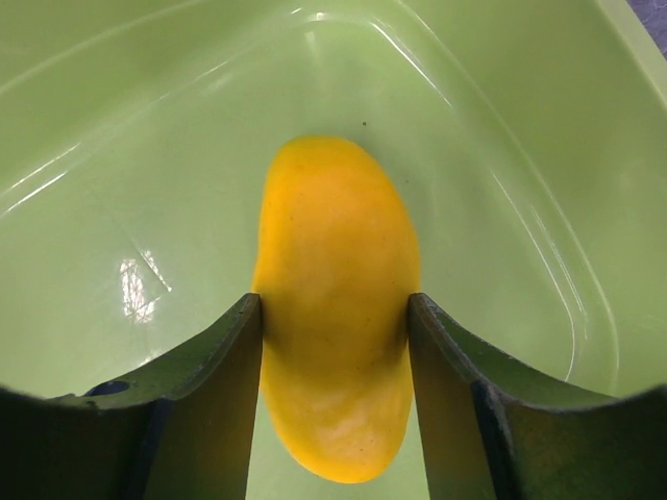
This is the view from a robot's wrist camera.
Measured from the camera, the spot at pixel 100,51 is 16.4 centimeters away.
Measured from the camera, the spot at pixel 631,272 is 17.6 centimeters away.
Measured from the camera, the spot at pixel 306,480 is 20.5 centimeters away.
